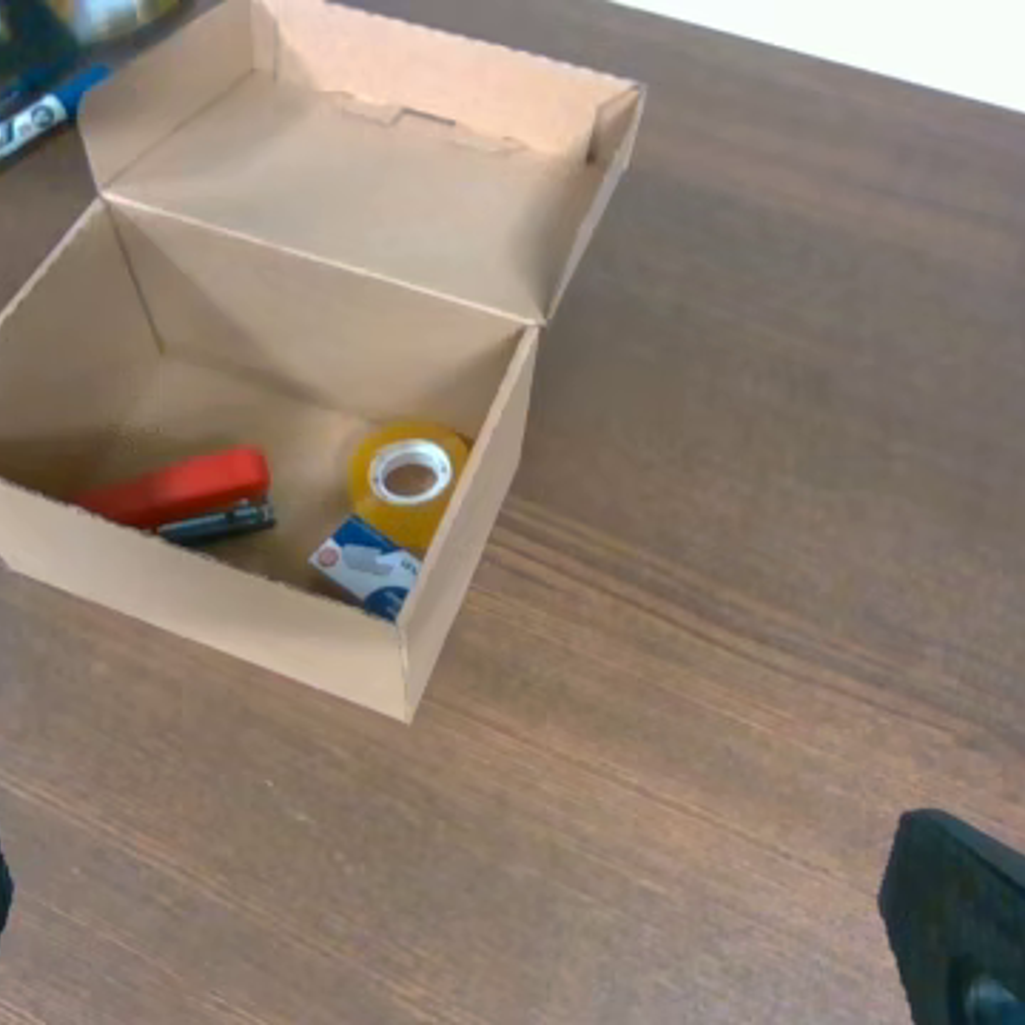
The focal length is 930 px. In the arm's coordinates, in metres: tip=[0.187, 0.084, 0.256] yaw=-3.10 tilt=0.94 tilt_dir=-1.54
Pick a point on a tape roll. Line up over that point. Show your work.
Tape roll: pixel (408, 459)
Where the gripper would land: (435, 977)
Offset right in the picture ≈ -0.015 m
Offset up in the picture ≈ 0.211 m
Picture right, in the arm's axes = (cos(yaw), sin(yaw)) = (cos(-3.10), sin(-3.10)) = (-0.999, -0.042)
Picture up, in the arm's axes = (-sin(yaw), cos(yaw)) = (0.042, -0.999)
Move = offset right · picture right + offset up · picture up = -0.015 · (-0.999, -0.042) + 0.211 · (0.042, -0.999) = (0.024, -0.210) m
Goal = tip + move = (0.187, 0.084) + (0.024, -0.210) = (0.211, -0.126) m
Distance to move = √(0.024² + (-0.210)²) = 0.211 m
Lined up before moving (within 0.02 m)? 0.211 ≥ 0.02, so no
